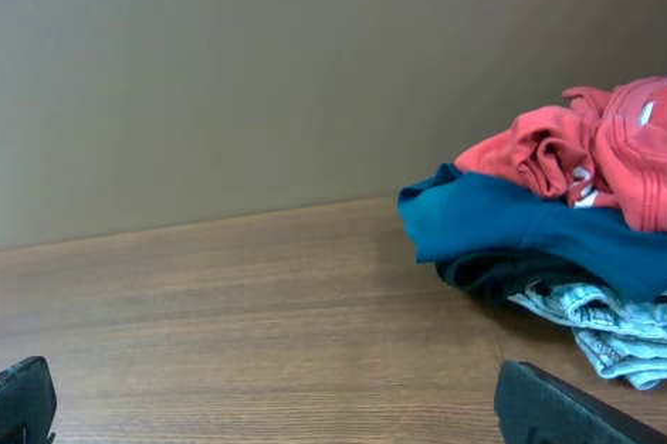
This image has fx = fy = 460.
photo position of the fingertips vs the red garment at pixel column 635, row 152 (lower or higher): lower
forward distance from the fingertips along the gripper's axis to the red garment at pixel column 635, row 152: 22.5cm
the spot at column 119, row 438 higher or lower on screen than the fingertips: lower
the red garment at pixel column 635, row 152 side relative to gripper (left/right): right
